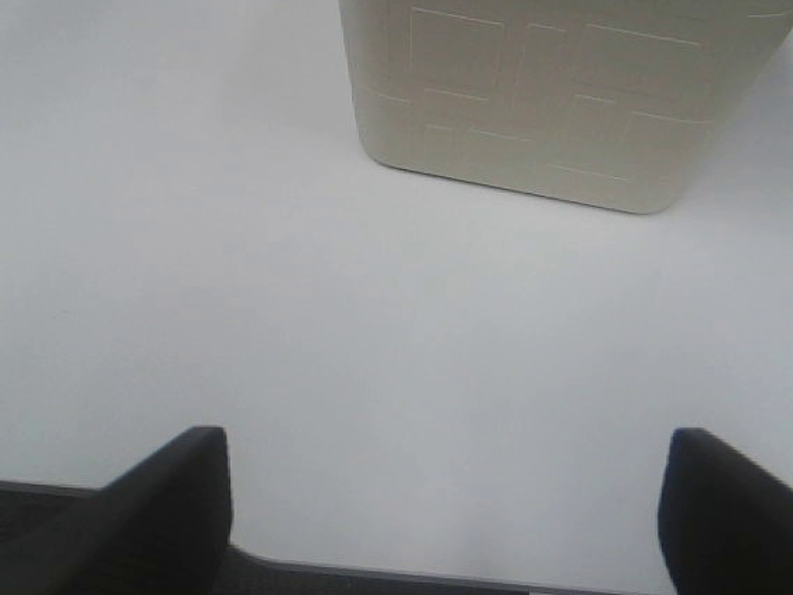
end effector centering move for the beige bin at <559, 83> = right by 5.4 centimetres; up by 5.0 centimetres
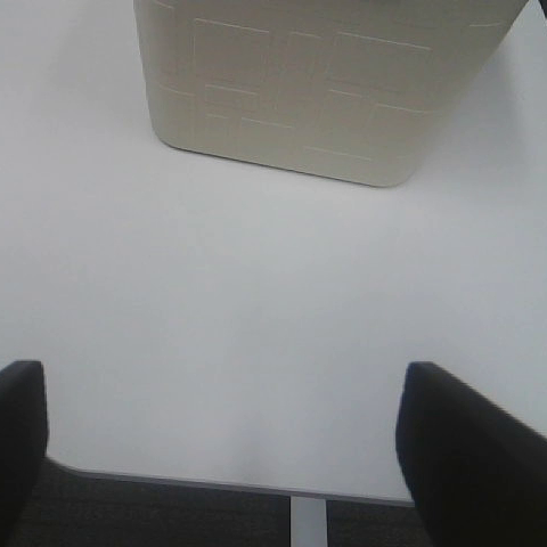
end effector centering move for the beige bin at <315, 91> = right by 5.5 centimetres; up by 4.3 centimetres
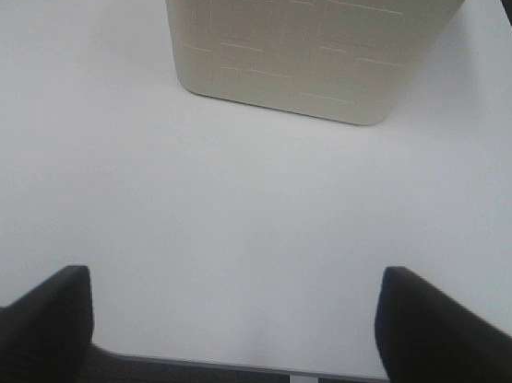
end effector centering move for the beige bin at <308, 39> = right by 5.3 centimetres; up by 5.0 centimetres
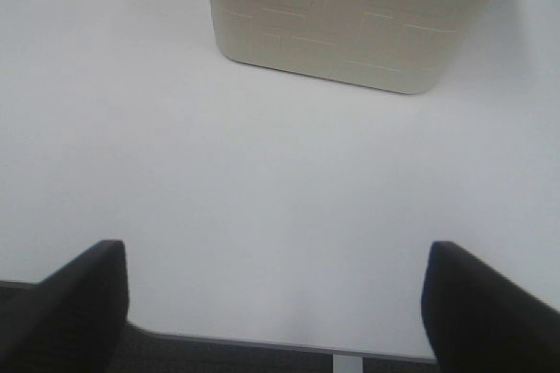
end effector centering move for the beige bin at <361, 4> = right by 5.9 centimetres; up by 5.0 centimetres
